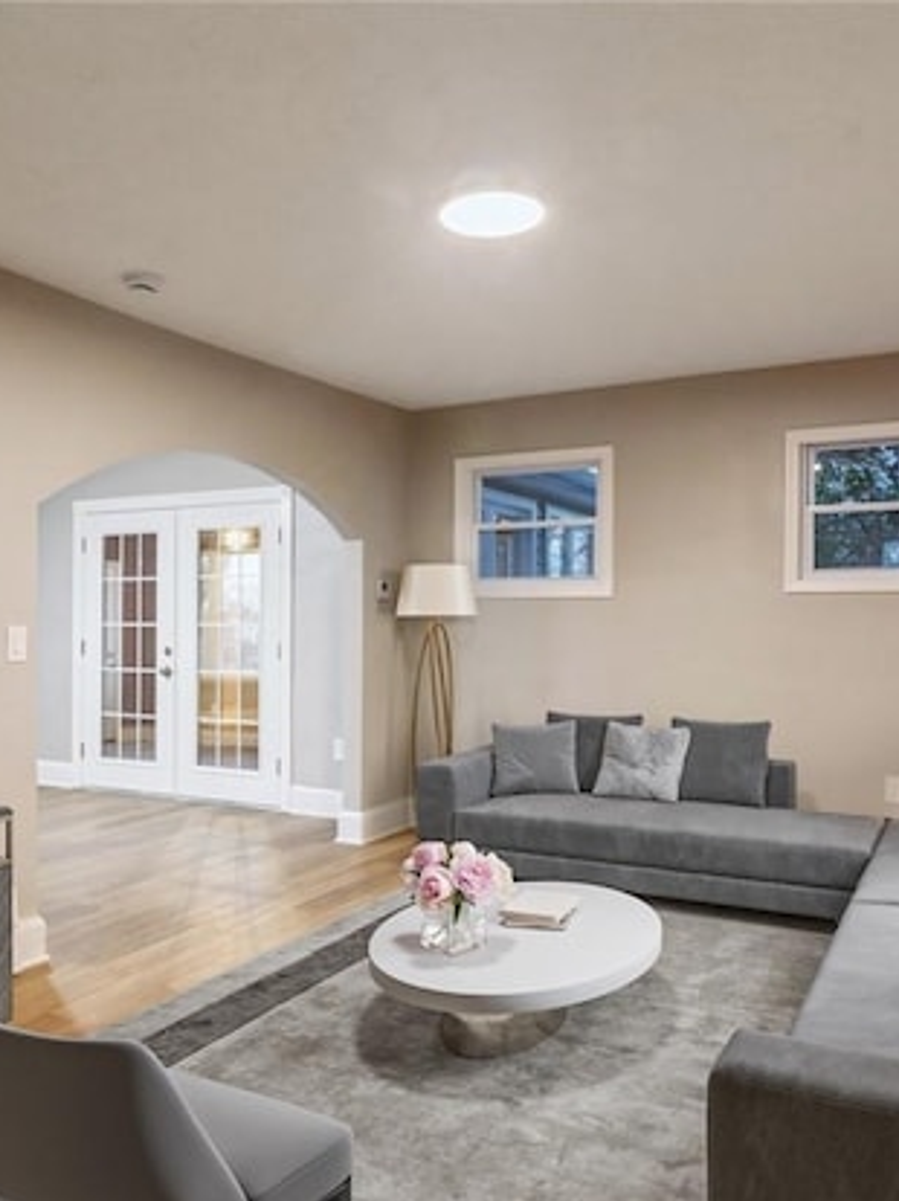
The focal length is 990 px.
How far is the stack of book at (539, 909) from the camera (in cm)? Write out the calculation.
Edges: (500, 907), (575, 912)
True span ~ 25.2 cm
Span in pixels = sqrt((575 - 500)**2 + (912 - 907)**2) = 75 px
Distance = focal length * true span / span in pixels = 990 * 25.2 / 75 = 332.6 cm
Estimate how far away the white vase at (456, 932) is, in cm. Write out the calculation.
Edges: (420, 924), (493, 924)
True span ~ 22.2 cm
Span in pixels = 493 - 420 = 73 px
Distance = focal length * true span / span in pixels = 990 * 22.2 / 73 = 301.1 cm
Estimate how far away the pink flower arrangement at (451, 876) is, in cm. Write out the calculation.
Edges: (403, 877), (512, 872)
True span ~ 32.6 cm
Span in pixels = sqrt((512 - 403)**2 + (877 - 872)**2) = 109 px
Distance = focal length * true span / span in pixels = 990 * 32.6 / 109 = 296.1 cm
